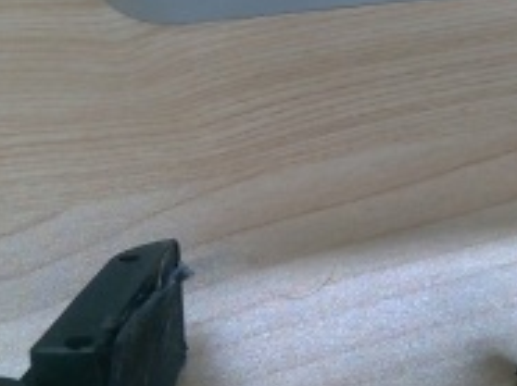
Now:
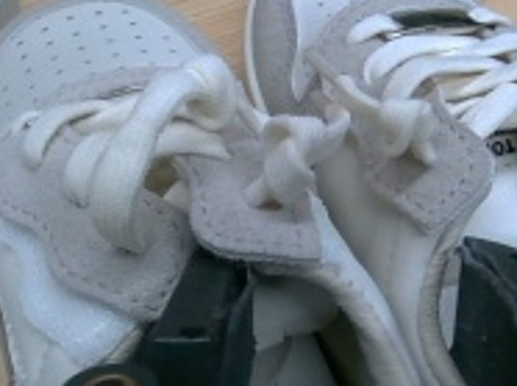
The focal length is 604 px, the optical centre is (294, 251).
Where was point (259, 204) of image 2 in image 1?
out of view
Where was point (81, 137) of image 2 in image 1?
out of view
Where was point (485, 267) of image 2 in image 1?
on the gripper
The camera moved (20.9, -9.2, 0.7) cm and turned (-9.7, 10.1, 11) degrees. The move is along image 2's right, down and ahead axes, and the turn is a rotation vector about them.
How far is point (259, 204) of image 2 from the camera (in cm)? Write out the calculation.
Same point in image 1: out of view, so can't triangulate
Estimated depth ≈ 8.4 cm
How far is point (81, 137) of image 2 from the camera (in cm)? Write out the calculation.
Same point in image 1: out of view, so can't triangulate
Estimated depth ≈ 8.7 cm
